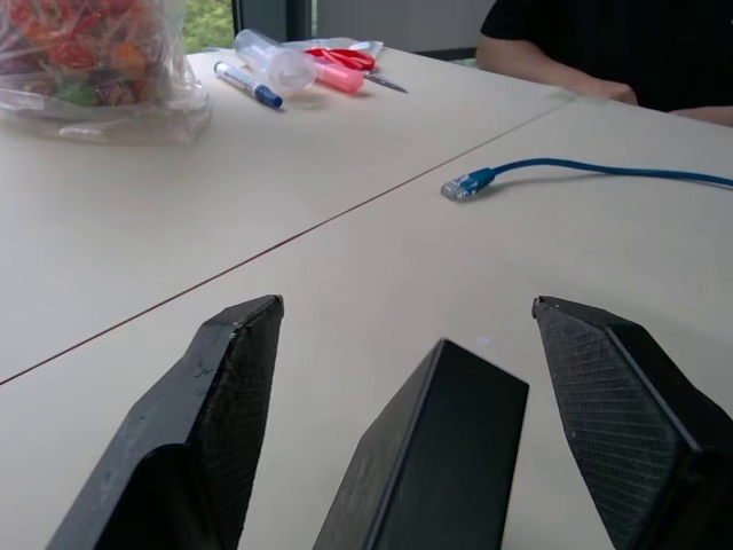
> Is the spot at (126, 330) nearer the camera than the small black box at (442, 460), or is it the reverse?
the small black box at (442, 460)
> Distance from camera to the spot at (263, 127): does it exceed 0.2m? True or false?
true
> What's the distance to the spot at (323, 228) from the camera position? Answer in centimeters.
about 24.7cm
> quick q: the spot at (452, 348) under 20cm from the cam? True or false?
true
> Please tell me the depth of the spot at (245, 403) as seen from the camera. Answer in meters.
about 0.074m
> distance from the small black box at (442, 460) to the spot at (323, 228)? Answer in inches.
about 7.3in
